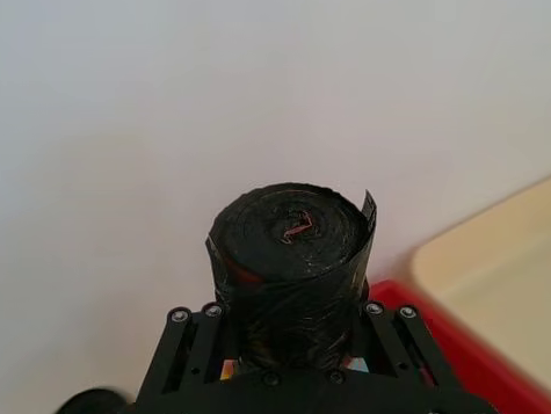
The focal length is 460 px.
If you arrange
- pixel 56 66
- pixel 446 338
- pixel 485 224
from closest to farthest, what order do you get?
pixel 56 66, pixel 446 338, pixel 485 224

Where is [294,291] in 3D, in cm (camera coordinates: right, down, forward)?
(0.5, 2.4, 12.6)

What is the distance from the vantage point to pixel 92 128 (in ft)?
0.82

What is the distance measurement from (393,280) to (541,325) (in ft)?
0.55

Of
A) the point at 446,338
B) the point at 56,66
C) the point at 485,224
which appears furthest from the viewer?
the point at 485,224

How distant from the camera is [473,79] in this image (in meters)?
0.40

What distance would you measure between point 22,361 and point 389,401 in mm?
276

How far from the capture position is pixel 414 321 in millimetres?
150

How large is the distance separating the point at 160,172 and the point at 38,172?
67 millimetres

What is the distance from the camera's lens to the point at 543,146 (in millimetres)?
509

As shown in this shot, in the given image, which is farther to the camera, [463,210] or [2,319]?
[463,210]

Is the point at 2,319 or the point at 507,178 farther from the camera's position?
the point at 507,178

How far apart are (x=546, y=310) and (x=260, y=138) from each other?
381 mm

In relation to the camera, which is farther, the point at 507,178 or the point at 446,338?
the point at 507,178

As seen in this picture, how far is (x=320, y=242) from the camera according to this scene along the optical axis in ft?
0.44

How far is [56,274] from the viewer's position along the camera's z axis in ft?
0.91

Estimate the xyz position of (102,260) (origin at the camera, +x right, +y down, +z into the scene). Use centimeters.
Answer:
(-10.9, 3.4, 28.7)

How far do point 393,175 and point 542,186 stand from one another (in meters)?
0.24

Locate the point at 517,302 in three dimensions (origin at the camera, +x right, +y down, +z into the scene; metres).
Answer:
(0.268, 0.105, 0.492)

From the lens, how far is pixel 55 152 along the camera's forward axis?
24.6 centimetres

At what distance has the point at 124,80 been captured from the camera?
252 millimetres

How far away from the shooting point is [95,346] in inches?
12.53
